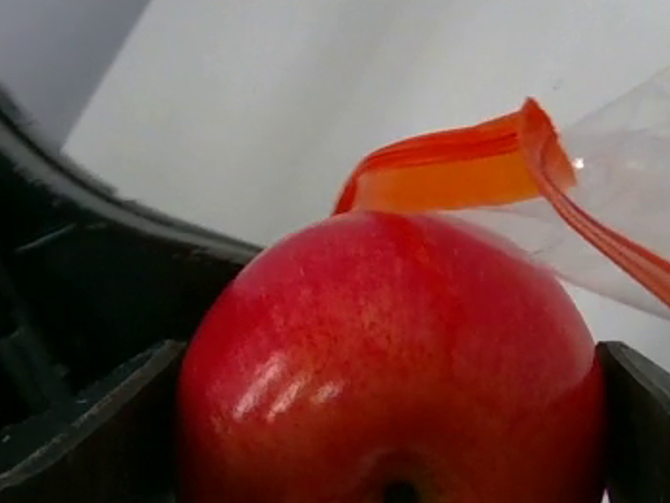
<question>Along the viewing direction, how far away is the surface at (578, 467), in m? A rough figure will do.</question>
<answer>0.11 m.</answer>
<question>Along the viewing direction, how far away is the surface at (609, 64), in m? A rough figure will do.</question>
<answer>0.34 m.</answer>
<question>Along the viewing direction, how far away is the surface at (210, 349), in m? A rough figure will do.</question>
<answer>0.12 m.</answer>
